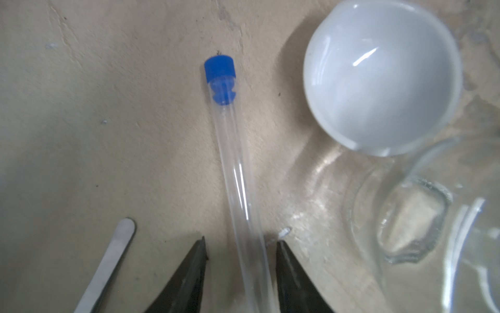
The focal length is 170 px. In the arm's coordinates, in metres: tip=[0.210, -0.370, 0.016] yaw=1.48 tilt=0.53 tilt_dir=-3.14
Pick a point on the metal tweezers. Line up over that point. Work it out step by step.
Metal tweezers: at (113, 260)
Going straight down, the gripper lands at: (238, 249)
Error right in the image ≈ -0.071 m
Error up in the image ≈ -0.006 m
Image right, in the arm's axes = (cos(yaw), sin(yaw)) = (cos(1.48), sin(1.48)) = (0.091, 0.996)
Image up, in the arm's axes = (-sin(yaw), cos(yaw)) = (-0.996, 0.091)
Move = error right * image right + error up * image up = -0.071 * (0.091, 0.996) + (-0.006) * (-0.996, 0.091) = (0.000, -0.071) m
New position = tip + move = (0.210, -0.370) + (0.000, -0.071) = (0.210, -0.441) m
Distance to move = sqrt(0.000^2 + (-0.071)^2) = 0.071 m
Lined up to begin with (within 0.02 m)? 0.071 >= 0.02, so no
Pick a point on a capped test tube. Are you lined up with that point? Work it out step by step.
Capped test tube: at (235, 173)
Going straight down, the gripper lands at: (238, 249)
Error right in the image ≈ -0.003 m
Error up in the image ≈ 0.040 m
Image right, in the arm's axes = (cos(yaw), sin(yaw)) = (cos(1.48), sin(1.48)) = (0.091, 0.996)
Image up, in the arm's axes = (-sin(yaw), cos(yaw)) = (-0.996, 0.091)
Move = error right * image right + error up * image up = -0.003 * (0.091, 0.996) + 0.040 * (-0.996, 0.091) = (-0.040, 0.001) m
New position = tip + move = (0.210, -0.370) + (-0.040, 0.001) = (0.170, -0.369) m
Distance to move = sqrt((-0.040)^2 + 0.001^2) = 0.040 m
Lined up (within 0.02 m)? 0.040 >= 0.02, so no
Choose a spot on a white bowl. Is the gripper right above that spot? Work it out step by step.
White bowl: at (378, 76)
Going straight down, the gripper lands at: (238, 249)
Error right in the image ≈ 0.070 m
Error up in the image ≈ 0.085 m
Image right, in the arm's axes = (cos(yaw), sin(yaw)) = (cos(1.48), sin(1.48)) = (0.091, 0.996)
Image up, in the arm's axes = (-sin(yaw), cos(yaw)) = (-0.996, 0.091)
Move = error right * image right + error up * image up = 0.070 * (0.091, 0.996) + 0.085 * (-0.996, 0.091) = (-0.078, 0.077) m
New position = tip + move = (0.210, -0.370) + (-0.078, 0.077) = (0.132, -0.293) m
Distance to move = sqrt((-0.078)^2 + 0.077^2) = 0.110 m
Lined up (within 0.02 m)? 0.110 >= 0.02, so no
